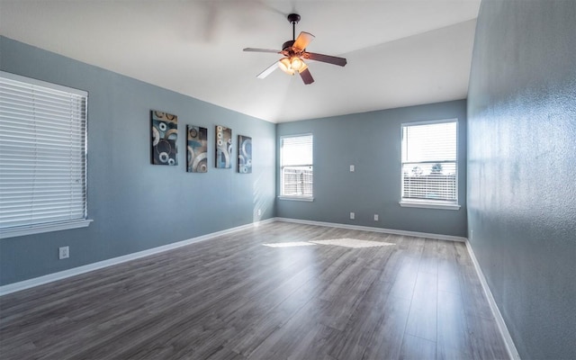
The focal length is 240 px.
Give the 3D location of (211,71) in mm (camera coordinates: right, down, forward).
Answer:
(-1209, -1724, 3793)

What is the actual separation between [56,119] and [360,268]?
4.05 m

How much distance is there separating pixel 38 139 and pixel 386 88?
5080 millimetres

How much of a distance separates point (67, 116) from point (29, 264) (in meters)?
1.69

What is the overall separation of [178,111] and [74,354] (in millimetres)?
3400

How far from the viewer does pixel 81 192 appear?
2.96 meters

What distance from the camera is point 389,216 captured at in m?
4.96

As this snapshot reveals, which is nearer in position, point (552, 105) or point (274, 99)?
point (552, 105)

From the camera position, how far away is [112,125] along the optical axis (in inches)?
126

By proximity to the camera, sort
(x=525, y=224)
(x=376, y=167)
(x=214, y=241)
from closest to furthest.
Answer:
(x=525, y=224)
(x=214, y=241)
(x=376, y=167)

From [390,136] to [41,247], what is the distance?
5.62 metres

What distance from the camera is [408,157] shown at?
4.84 meters

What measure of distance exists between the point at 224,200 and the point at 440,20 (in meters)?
4.43

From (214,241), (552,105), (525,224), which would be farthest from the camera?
(214,241)

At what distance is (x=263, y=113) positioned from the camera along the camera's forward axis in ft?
18.5

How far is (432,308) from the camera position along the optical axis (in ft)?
6.90

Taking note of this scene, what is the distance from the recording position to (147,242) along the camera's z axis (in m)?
3.60

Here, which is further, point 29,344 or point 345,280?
point 345,280

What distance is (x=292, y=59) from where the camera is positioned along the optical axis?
8.93ft

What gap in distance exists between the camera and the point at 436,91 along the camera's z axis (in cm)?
427

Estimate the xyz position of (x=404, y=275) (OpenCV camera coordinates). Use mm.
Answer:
(1365, 1122, 2793)

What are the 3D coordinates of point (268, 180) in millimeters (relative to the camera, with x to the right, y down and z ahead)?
(-498, 12, 6141)

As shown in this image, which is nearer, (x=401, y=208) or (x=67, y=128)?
(x=67, y=128)
